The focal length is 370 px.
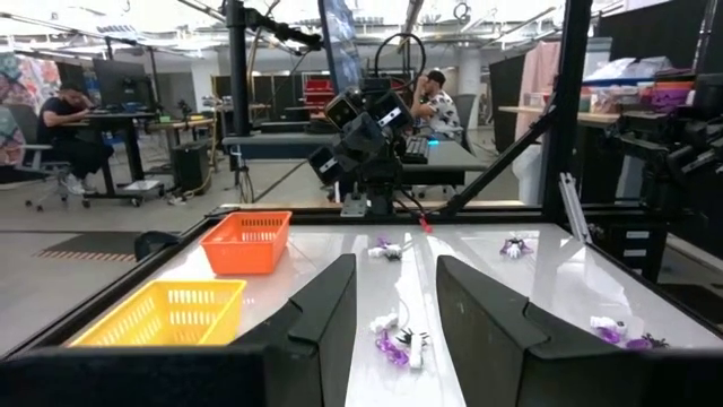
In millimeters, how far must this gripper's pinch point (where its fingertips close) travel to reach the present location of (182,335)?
389

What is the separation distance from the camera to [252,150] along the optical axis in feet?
3.730

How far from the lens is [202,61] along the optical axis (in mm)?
4803

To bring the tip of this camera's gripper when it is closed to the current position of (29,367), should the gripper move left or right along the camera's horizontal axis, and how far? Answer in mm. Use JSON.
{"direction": "left", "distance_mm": 42}

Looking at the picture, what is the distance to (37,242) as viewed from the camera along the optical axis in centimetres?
291.7

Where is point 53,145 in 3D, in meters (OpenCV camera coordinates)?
(-3.075, -0.610, 3.575)

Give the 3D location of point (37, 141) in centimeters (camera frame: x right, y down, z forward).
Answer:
(-328.2, -65.4, 363.3)

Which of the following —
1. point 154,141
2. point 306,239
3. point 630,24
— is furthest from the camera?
point 154,141

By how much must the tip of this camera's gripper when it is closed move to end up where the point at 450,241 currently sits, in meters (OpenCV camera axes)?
(0.147, 0.044, 0.565)

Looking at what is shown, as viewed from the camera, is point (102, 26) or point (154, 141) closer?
point (102, 26)

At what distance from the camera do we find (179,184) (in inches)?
166.71

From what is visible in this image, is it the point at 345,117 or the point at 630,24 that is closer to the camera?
the point at 345,117

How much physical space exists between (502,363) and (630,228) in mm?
843

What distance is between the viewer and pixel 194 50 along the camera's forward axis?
467.0 centimetres

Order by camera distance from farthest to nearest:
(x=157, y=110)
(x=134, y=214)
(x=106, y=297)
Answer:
(x=157, y=110) → (x=134, y=214) → (x=106, y=297)

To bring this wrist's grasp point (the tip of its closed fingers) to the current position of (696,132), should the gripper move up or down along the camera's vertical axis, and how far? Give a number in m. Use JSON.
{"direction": "up", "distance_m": 0.147}

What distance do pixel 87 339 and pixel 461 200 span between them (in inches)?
25.51

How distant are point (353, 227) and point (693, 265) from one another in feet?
7.705

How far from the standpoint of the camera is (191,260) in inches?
24.13

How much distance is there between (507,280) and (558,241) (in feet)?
0.671

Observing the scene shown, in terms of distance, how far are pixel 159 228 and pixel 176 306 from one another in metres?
3.180

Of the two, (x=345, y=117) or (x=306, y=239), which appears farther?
(x=306, y=239)

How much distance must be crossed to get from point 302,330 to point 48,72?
540.4 cm

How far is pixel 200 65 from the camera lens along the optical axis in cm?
481.5

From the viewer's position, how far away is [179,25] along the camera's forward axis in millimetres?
4493

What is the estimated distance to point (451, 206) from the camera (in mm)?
774

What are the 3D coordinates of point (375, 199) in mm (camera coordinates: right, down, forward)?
(23, -16, 769)
